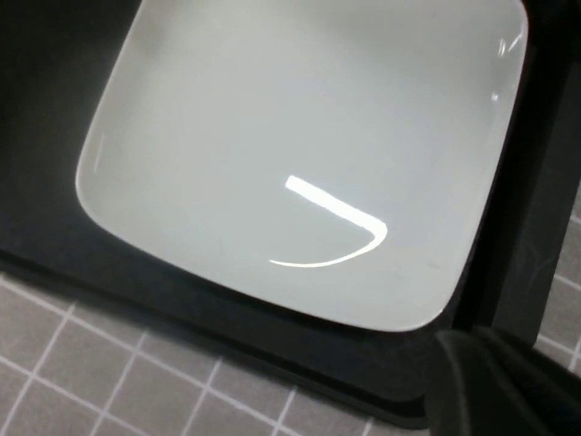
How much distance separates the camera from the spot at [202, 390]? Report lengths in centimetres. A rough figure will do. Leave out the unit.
33

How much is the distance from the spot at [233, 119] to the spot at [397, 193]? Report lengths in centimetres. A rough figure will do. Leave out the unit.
11

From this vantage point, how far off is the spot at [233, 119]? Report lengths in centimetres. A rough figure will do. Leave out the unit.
35

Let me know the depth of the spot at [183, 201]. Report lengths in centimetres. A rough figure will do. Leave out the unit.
34

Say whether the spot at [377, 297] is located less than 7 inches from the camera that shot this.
no

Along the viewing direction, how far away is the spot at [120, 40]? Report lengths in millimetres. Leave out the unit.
364

